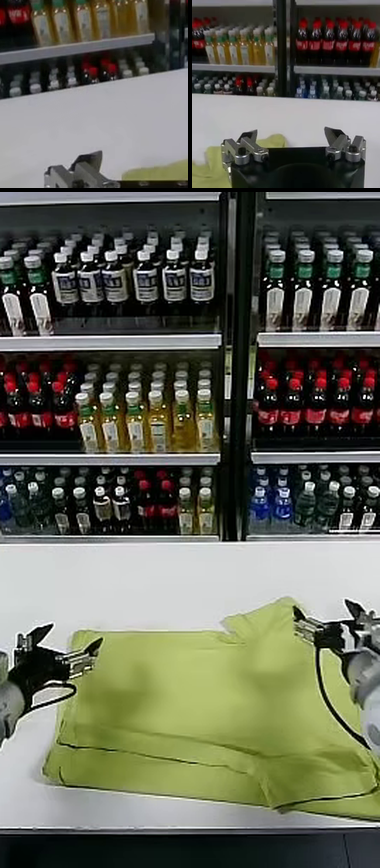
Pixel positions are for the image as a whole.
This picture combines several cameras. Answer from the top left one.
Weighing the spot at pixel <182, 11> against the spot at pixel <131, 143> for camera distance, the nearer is the spot at pixel <131, 143>.
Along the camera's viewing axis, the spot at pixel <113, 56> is 120 cm out.
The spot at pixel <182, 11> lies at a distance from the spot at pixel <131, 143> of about 69 cm.
